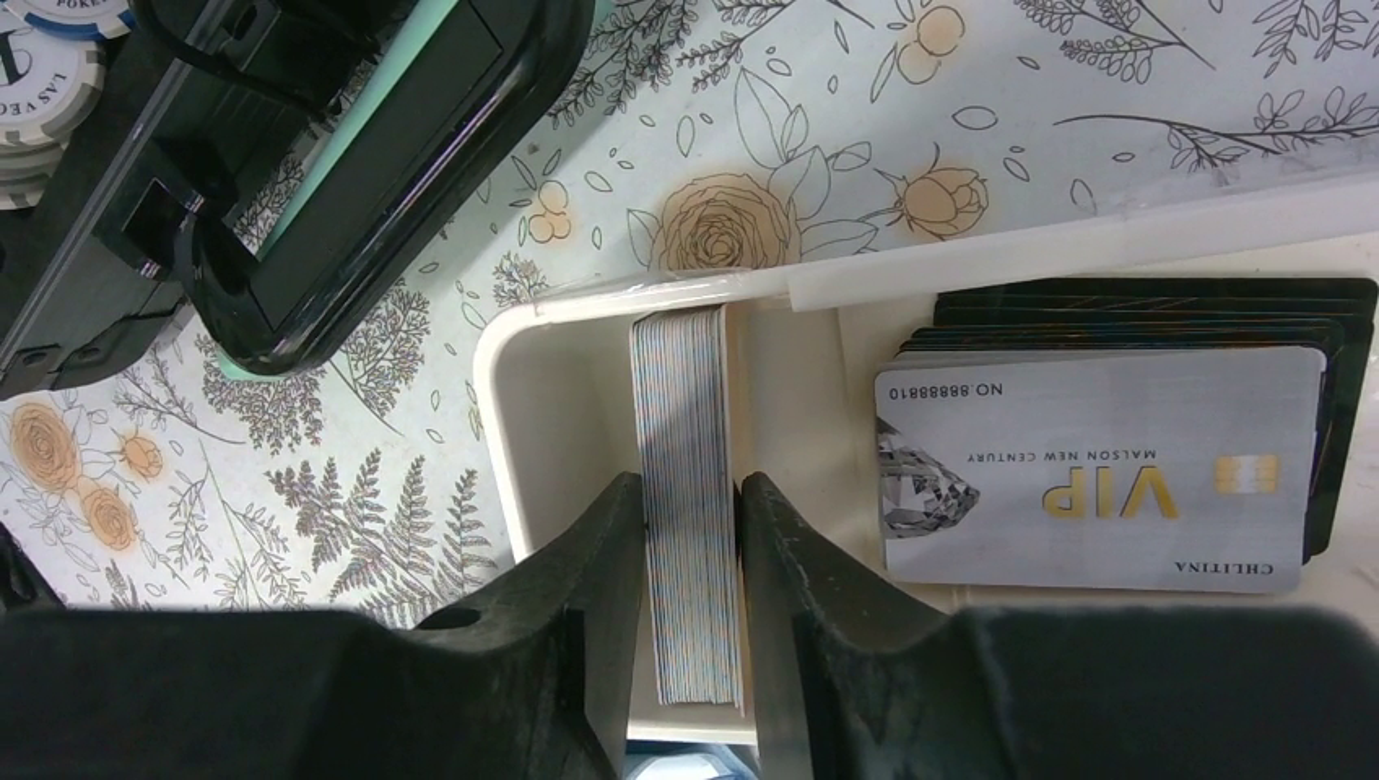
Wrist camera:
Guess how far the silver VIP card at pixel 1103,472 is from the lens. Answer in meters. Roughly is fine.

0.16 m.

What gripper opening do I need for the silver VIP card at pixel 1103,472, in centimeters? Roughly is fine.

5 cm.

